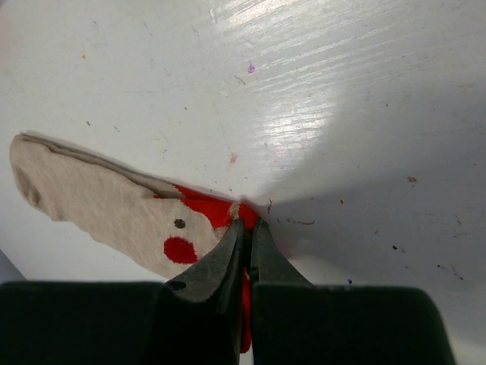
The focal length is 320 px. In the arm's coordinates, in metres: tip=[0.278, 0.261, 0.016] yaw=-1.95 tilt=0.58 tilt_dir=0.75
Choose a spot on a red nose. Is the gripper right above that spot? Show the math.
Red nose: at (178, 250)
Going straight down, the gripper lands at: (256, 222)
Offset right in the image ≈ -0.049 m
Offset up in the image ≈ -0.038 m
Image right, in the arm's axes = (cos(yaw), sin(yaw)) = (cos(-1.95), sin(-1.95)) = (-0.370, -0.929)
Image up, in the arm's axes = (-sin(yaw), cos(yaw)) = (0.929, -0.370)
Move = offset right × image right + offset up × image up = -0.049 × (-0.370, -0.929) + (-0.038) × (0.929, -0.370) = (-0.017, 0.060) m
Target = tip + move = (0.278, 0.261) + (-0.017, 0.060) = (0.261, 0.321) m
Length of the move = √((-0.017)² + 0.060²) = 0.062 m
Lined up (within 0.02 m)? 0.062 ≥ 0.02, so no
